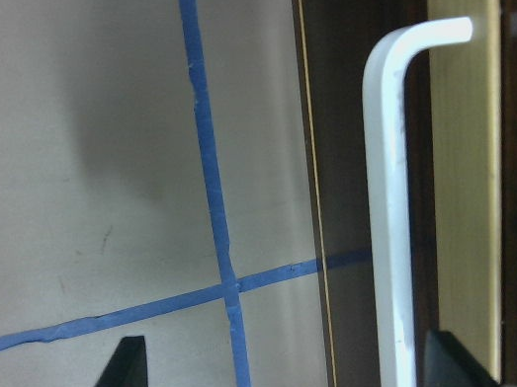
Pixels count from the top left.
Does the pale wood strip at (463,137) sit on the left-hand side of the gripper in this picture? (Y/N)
N.

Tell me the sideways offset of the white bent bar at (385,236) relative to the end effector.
1.3 inches to the right.

